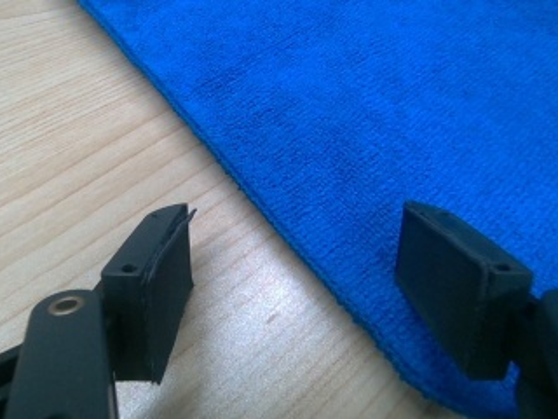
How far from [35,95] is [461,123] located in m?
0.16

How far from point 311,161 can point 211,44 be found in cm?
7.0

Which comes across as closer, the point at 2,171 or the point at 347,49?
the point at 2,171

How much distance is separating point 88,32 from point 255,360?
0.507ft

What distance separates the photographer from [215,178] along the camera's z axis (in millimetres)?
125

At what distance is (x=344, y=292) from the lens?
4.16 inches

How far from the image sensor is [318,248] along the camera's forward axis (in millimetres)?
113

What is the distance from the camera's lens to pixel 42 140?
13.0cm

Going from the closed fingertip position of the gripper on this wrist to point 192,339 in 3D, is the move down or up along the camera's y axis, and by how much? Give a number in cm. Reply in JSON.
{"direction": "down", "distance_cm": 2.7}

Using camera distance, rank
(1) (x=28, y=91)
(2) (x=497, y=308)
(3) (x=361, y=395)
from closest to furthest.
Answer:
(2) (x=497, y=308), (3) (x=361, y=395), (1) (x=28, y=91)

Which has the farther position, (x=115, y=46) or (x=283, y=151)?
(x=115, y=46)

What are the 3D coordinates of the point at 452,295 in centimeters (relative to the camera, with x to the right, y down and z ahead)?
(3.3, 1.6, 7.4)

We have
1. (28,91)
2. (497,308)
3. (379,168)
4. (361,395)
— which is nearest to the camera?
(497,308)

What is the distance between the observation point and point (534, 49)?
162mm

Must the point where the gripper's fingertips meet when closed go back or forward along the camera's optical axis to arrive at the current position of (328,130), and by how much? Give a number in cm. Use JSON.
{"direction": "forward", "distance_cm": 2.1}

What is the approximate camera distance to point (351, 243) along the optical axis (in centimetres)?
10.8

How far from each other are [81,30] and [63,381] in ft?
0.54

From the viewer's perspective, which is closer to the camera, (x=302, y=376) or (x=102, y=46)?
(x=302, y=376)

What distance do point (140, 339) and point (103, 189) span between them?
0.235ft

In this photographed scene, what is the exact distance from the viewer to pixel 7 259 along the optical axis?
0.11 metres

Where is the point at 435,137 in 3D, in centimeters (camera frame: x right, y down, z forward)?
(5.5, -2.5, 13.6)

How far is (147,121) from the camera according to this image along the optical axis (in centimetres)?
13.7

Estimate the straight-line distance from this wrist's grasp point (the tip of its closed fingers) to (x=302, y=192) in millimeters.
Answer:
16

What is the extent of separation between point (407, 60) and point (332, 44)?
3.1cm

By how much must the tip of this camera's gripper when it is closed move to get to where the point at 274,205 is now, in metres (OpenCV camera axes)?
(-0.004, -0.009, 0.006)

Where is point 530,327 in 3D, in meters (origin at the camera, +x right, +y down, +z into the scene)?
(0.040, 0.019, 0.063)

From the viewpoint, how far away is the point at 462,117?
0.465 feet
